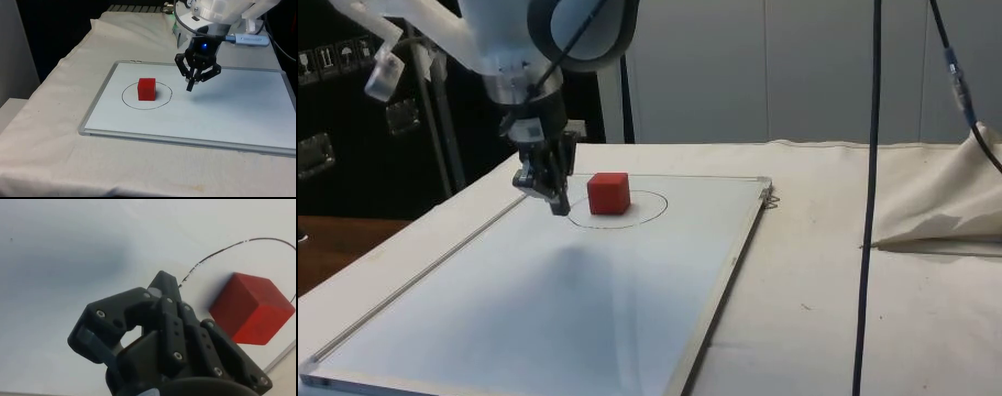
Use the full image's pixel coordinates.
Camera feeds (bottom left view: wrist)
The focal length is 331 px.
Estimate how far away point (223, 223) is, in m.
0.30
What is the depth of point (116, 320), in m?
0.15
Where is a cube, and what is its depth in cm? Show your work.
Position in the image: (251, 309)
Edges: (225, 284), (275, 333)
Apparent size = sqrt((275 - 225)^2 + (333 - 284)^2) = 70 px
Real size ≈ 7.1 cm
Distance = focal length * real size / apparent size = 331 * 7.1 / 70 = 33.6 cm
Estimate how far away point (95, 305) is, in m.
0.15
